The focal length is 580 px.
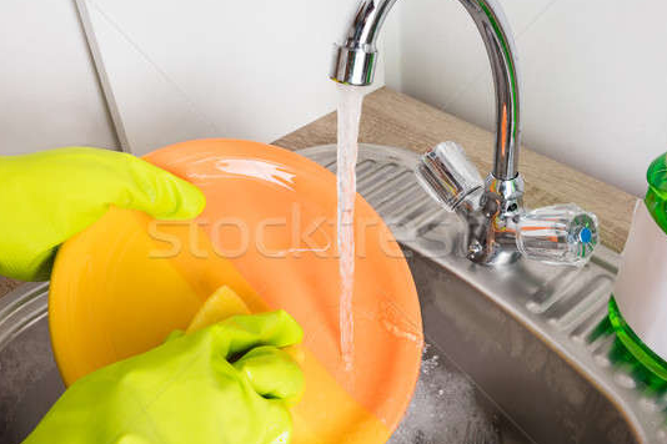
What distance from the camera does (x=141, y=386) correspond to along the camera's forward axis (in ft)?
1.14

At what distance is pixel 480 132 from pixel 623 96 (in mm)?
170

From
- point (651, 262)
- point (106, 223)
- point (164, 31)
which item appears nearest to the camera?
point (651, 262)

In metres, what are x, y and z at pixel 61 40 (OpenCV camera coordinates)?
(-0.29, -0.19, 0.61)

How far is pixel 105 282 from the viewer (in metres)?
0.51

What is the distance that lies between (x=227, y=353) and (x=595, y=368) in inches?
12.2

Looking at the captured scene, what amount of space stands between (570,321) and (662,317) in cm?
10

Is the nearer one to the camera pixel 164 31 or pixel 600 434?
pixel 600 434

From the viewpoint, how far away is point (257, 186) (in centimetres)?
59

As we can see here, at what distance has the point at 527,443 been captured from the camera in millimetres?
569

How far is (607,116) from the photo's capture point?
632 mm

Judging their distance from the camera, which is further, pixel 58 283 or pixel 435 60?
pixel 435 60

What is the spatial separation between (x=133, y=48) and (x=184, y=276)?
26 cm

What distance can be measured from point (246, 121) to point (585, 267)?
0.44 meters

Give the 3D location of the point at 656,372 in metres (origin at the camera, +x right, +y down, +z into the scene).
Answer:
(0.27, 0.12, 0.48)

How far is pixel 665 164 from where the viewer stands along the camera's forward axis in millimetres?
441

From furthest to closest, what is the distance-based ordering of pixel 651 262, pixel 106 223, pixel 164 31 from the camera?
pixel 164 31 → pixel 106 223 → pixel 651 262

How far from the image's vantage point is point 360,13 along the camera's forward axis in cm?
33

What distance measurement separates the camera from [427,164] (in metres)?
0.52

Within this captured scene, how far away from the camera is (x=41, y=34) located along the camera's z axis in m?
0.60

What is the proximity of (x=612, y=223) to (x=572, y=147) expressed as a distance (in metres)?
0.13

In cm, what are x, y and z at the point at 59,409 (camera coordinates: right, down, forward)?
(-17, 12, 35)

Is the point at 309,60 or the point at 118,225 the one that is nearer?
the point at 118,225
